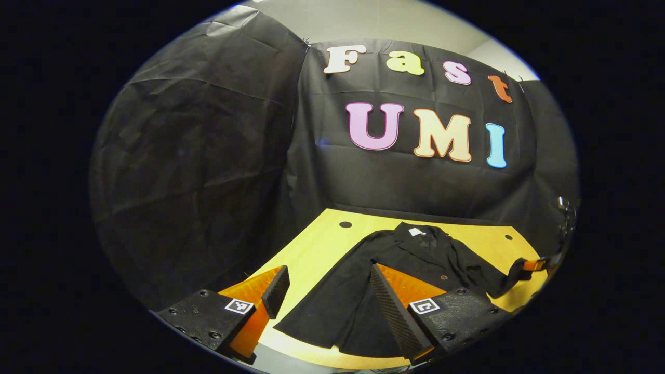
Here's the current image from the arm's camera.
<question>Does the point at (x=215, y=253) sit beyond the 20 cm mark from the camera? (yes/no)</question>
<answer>Yes</answer>
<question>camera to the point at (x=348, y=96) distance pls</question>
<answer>79.7 cm</answer>
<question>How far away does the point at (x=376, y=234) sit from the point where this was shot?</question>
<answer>51.6 cm</answer>
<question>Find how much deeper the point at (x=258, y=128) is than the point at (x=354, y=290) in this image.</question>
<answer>32.8 cm</answer>
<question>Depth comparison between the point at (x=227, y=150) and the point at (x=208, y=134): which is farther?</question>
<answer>The point at (x=227, y=150)</answer>
